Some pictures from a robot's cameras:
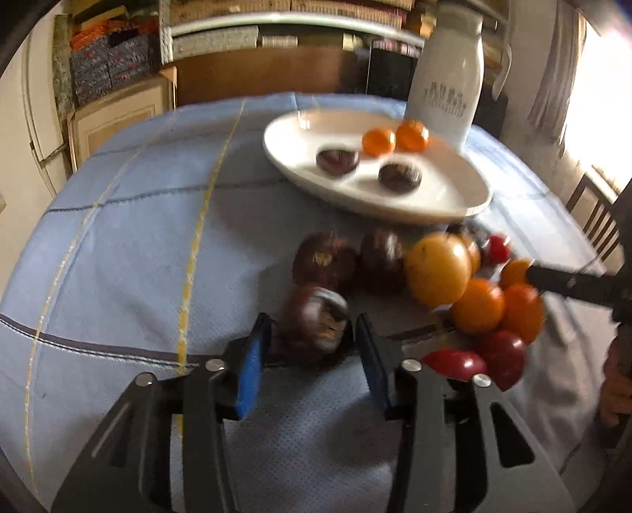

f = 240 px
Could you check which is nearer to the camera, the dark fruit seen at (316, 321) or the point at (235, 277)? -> dark fruit seen at (316, 321)
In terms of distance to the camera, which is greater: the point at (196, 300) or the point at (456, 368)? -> point at (196, 300)
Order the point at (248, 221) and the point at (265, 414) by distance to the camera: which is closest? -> point at (265, 414)
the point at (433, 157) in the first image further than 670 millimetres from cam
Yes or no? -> no
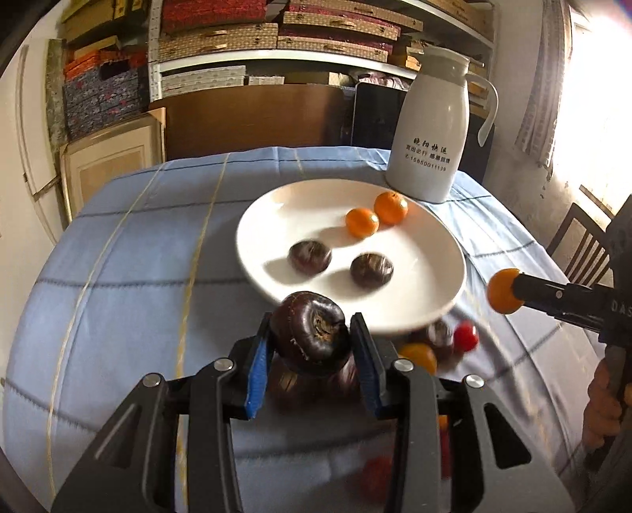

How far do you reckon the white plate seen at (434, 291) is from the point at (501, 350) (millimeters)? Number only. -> 107
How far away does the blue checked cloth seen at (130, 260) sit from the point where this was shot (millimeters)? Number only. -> 242
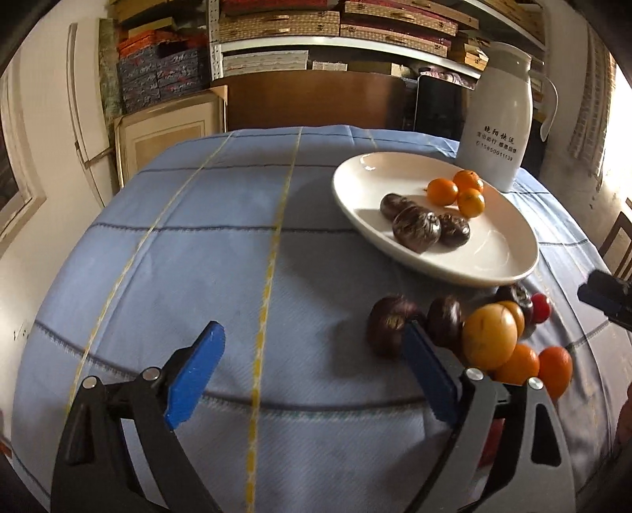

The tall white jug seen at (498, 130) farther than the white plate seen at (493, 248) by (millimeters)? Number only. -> 64
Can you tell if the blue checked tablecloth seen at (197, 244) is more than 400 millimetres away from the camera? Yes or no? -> no
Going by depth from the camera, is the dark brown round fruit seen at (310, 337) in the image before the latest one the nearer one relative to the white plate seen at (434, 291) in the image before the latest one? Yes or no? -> yes
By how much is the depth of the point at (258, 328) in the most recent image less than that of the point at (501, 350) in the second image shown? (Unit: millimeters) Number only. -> 25
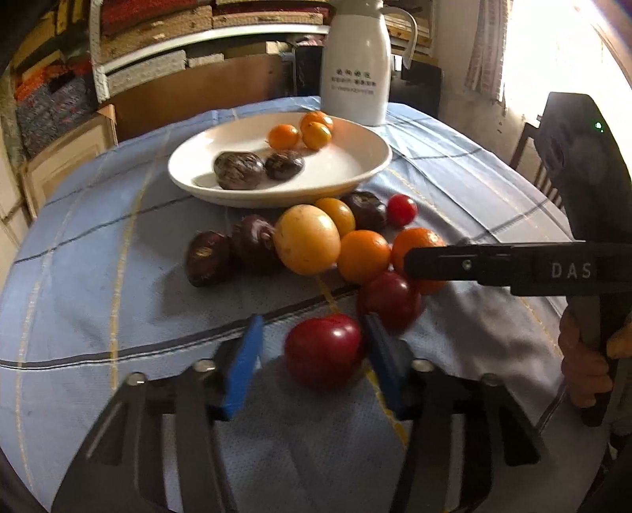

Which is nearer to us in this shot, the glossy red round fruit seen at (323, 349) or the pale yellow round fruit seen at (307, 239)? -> glossy red round fruit
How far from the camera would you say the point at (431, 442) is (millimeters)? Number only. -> 42
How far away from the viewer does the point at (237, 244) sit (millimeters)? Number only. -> 148
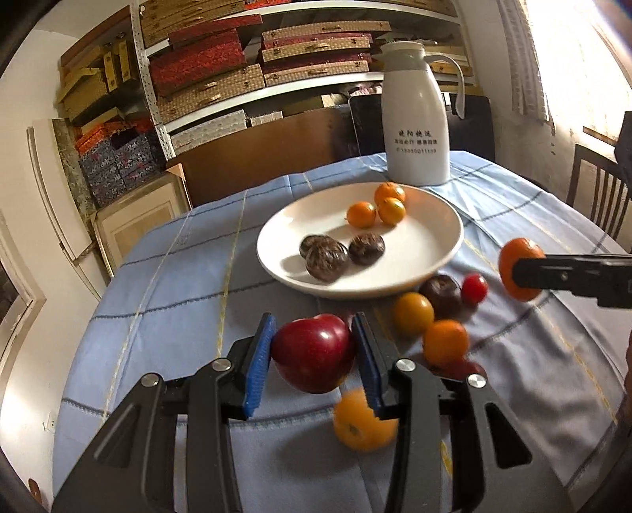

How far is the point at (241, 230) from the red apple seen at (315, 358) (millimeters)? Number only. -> 363
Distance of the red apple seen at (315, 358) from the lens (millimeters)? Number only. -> 96
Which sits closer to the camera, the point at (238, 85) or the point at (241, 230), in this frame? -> point at (241, 230)
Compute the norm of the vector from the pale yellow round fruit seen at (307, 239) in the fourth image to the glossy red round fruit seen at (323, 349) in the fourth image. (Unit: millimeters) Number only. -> 63
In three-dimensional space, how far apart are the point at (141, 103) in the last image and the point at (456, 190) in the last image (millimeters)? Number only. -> 1795
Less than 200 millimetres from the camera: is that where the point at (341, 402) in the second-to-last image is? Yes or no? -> yes
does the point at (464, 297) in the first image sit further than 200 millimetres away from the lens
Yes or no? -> no
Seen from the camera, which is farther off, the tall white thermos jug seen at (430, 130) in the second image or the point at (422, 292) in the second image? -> tall white thermos jug seen at (430, 130) in the second image
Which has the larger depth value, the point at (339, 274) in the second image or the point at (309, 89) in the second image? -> point at (309, 89) in the second image
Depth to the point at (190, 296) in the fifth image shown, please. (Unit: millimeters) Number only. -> 295
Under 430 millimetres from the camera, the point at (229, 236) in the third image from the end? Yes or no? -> yes
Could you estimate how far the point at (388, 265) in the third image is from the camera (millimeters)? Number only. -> 209
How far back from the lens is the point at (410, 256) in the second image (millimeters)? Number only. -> 281
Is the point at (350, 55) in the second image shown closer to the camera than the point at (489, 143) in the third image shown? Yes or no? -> no
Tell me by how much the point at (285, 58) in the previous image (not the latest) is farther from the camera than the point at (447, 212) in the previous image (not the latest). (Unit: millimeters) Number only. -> 627
